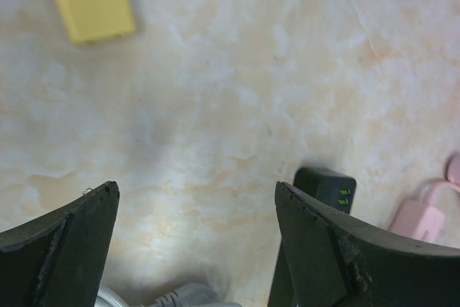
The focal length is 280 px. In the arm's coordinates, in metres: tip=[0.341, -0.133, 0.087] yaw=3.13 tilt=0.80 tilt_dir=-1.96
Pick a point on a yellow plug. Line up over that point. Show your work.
Yellow plug: at (98, 19)
Going straight down, the gripper lands at: (162, 165)
Offset right in the picture ~ -0.045 m
Offset up in the picture ~ 0.094 m
Picture right, in the arm's axes = (cos(yaw), sin(yaw)) = (cos(3.13), sin(3.13)) = (-1.000, 0.012)
Picture up, in the arm's axes = (-sin(yaw), cos(yaw)) = (-0.012, -1.000)
Move = offset right * picture right + offset up * picture up = -0.045 * (-1.000, 0.012) + 0.094 * (-0.012, -1.000) = (0.044, -0.095) m
Goal = tip + move = (0.341, -0.133) + (0.044, -0.095) = (0.385, -0.228) m
Distance to move = sqrt(0.044**2 + (-0.095)**2) = 0.105 m
Already lined up (within 0.02 m)? 0.105 >= 0.02, so no
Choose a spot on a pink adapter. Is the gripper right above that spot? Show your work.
Pink adapter: at (418, 222)
Going straight down, the gripper lands at: (162, 165)
Offset right in the picture ~ 0.293 m
Offset up in the picture ~ -0.080 m
Picture right, in the arm's axes = (cos(yaw), sin(yaw)) = (cos(3.13), sin(3.13)) = (-1.000, 0.012)
Picture up, in the arm's axes = (-sin(yaw), cos(yaw)) = (-0.012, -1.000)
Move = offset right * picture right + offset up * picture up = 0.293 * (-1.000, 0.012) + (-0.080) * (-0.012, -1.000) = (-0.292, 0.084) m
Goal = tip + move = (0.341, -0.133) + (-0.292, 0.084) = (0.049, -0.049) m
Distance to move = sqrt((-0.292)**2 + 0.084**2) = 0.304 m
Lined up (within 0.02 m)? 0.304 >= 0.02, so no
